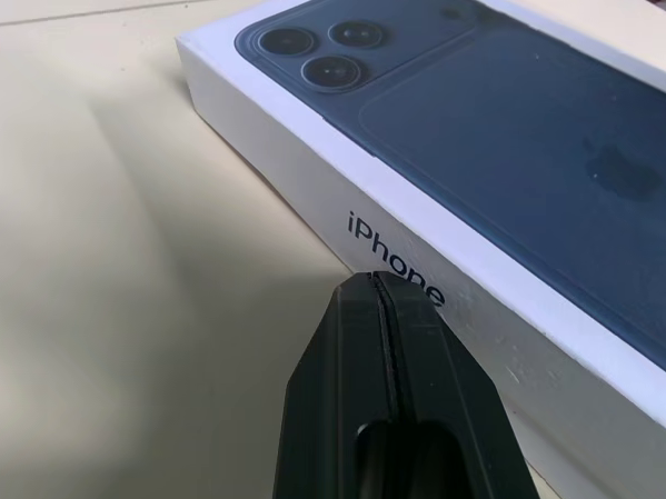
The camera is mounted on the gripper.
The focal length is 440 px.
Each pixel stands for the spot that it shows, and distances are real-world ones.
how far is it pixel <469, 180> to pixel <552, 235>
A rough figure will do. 0.02 m
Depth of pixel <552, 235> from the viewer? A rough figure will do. 0.09 m
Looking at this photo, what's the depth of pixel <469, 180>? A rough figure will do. 0.10 m
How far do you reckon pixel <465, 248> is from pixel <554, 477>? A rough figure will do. 0.06 m
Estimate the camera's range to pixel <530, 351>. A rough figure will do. 0.08 m
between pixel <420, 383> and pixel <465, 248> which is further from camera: Pixel <465, 248>
